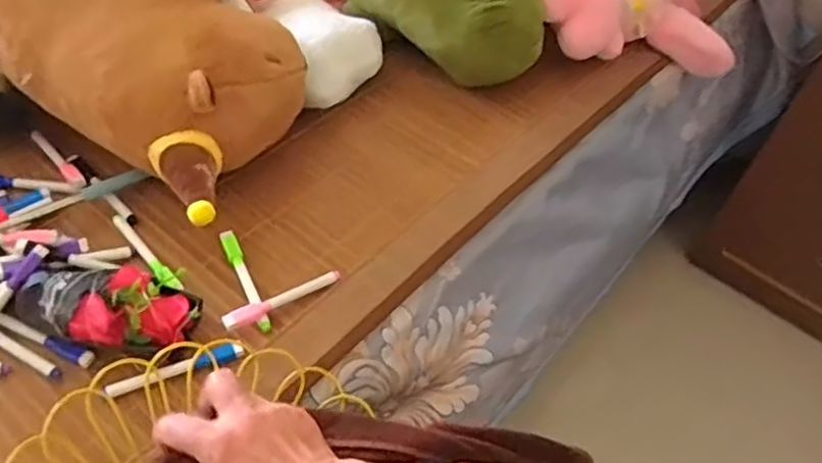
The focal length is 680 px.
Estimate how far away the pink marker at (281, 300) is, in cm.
59.9
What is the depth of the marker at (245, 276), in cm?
61.3
